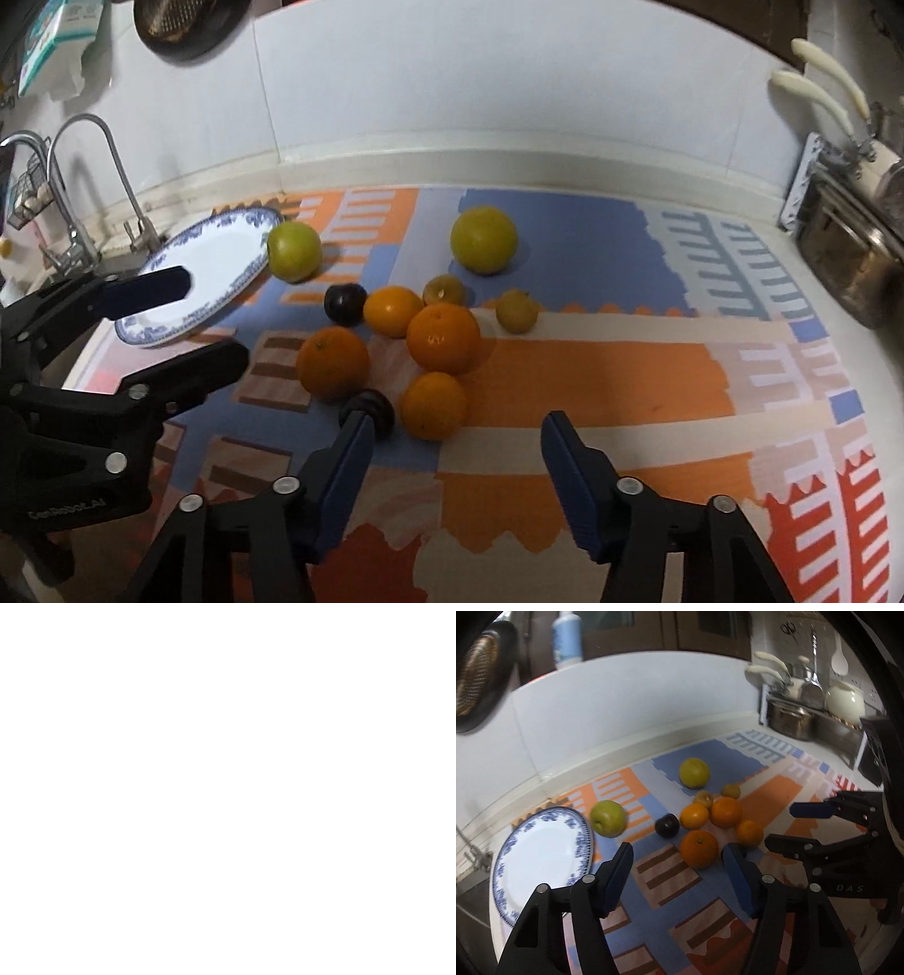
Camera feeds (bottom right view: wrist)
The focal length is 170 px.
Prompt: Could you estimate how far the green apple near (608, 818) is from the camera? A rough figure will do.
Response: 195 mm

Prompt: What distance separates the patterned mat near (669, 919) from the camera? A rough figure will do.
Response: 136 mm

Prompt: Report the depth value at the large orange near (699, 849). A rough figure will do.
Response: 163 mm

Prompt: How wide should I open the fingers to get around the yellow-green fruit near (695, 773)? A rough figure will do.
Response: 50 mm

